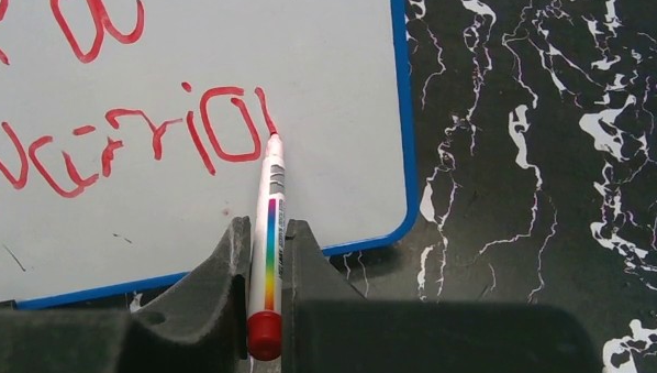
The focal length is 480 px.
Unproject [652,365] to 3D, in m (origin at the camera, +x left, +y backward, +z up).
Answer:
(-0.160, -0.247, -0.088)

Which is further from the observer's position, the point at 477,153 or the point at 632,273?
the point at 477,153

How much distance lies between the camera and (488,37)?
366 mm

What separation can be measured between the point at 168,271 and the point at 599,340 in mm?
225

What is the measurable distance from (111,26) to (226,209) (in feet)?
0.327

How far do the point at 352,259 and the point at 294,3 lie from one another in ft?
0.476

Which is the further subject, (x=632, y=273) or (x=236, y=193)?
(x=632, y=273)

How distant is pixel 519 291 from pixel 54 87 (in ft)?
0.839

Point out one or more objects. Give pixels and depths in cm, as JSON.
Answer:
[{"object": "white red-tipped marker", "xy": [269, 226], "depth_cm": 14.5}]

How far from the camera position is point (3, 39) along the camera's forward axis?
19.3cm

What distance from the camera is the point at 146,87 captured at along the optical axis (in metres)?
0.210

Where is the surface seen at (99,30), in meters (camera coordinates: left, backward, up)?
(0.099, -0.197, 0.067)

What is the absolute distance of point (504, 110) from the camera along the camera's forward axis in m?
0.330

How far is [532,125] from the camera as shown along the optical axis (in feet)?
1.056

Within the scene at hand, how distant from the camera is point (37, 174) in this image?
0.219 meters

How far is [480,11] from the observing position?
0.381 m

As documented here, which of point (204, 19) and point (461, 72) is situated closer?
point (204, 19)

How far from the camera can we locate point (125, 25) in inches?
7.79
